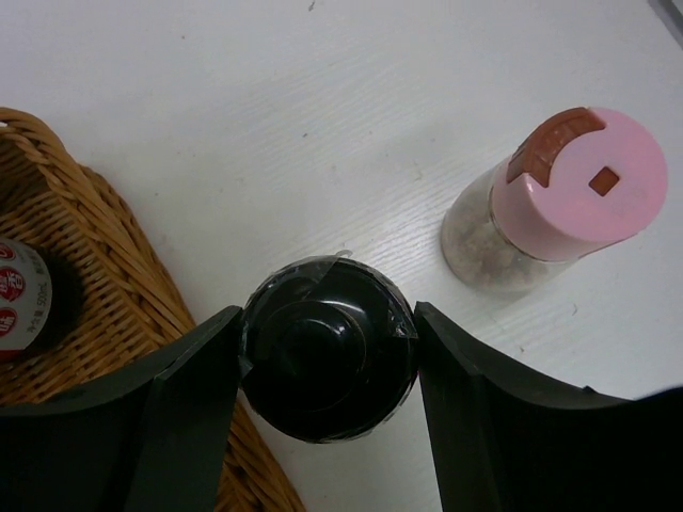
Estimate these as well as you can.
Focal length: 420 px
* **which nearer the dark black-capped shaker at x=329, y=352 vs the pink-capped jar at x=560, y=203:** the dark black-capped shaker
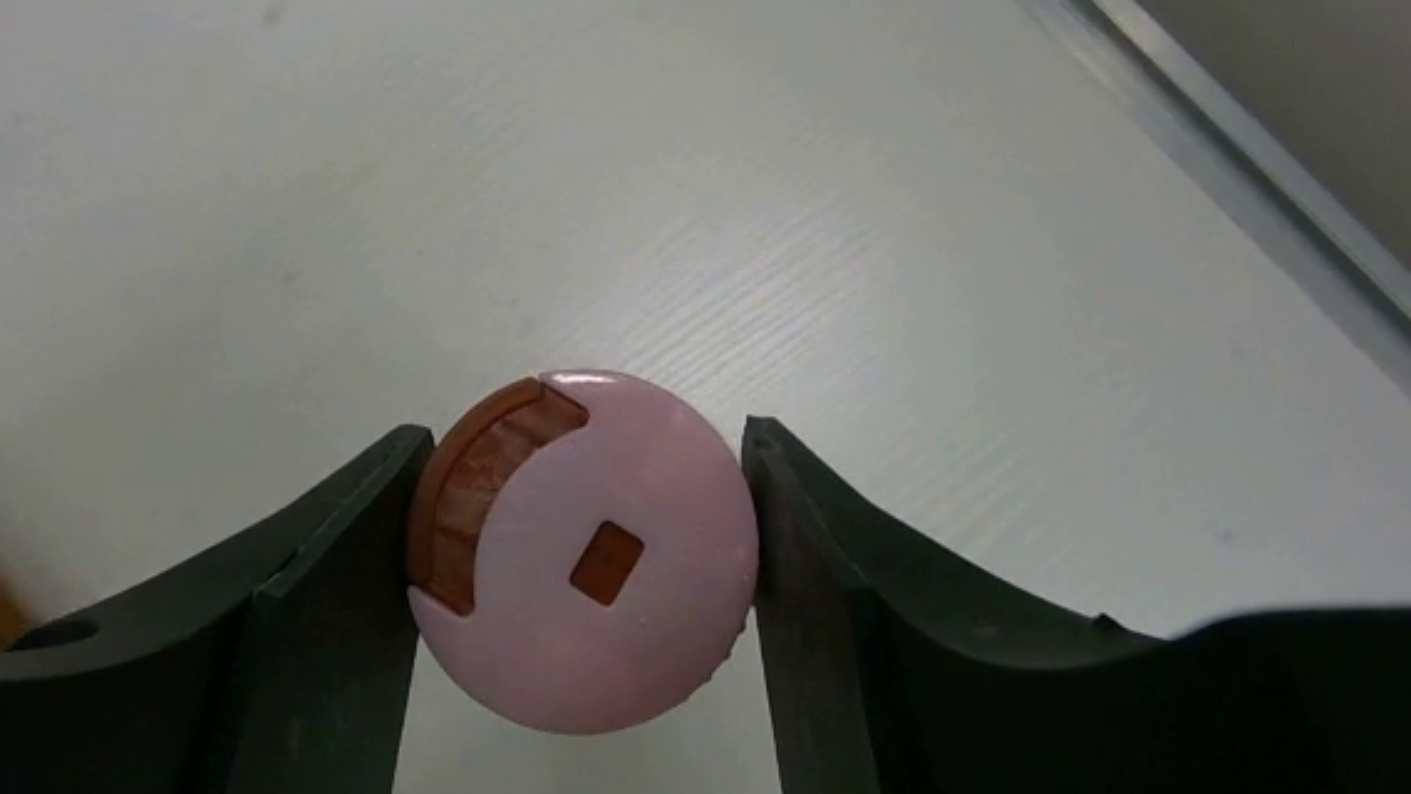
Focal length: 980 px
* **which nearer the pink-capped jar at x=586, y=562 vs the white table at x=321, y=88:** the pink-capped jar
